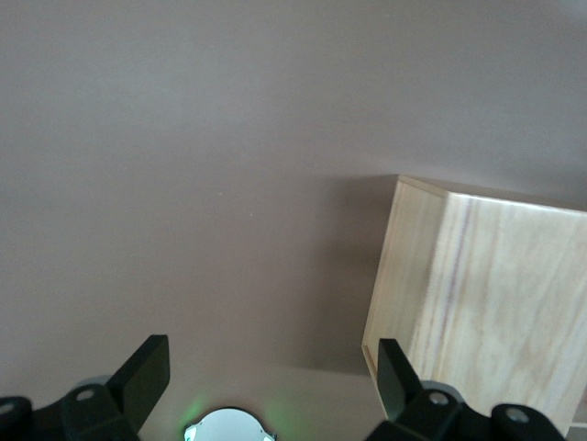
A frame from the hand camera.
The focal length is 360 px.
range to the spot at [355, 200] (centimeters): 64.1
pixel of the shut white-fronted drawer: Not in view.
